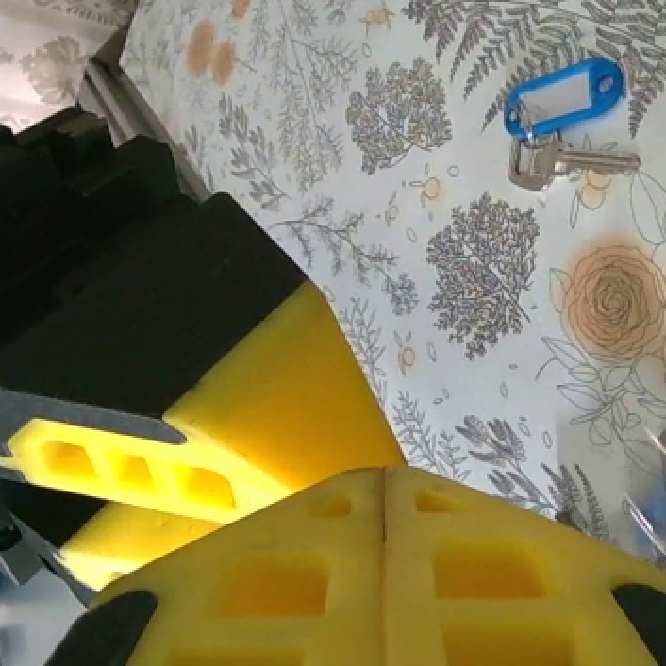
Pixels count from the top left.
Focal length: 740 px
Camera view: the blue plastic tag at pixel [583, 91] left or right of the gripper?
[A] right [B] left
A
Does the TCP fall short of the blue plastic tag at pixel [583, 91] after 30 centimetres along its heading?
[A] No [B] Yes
A
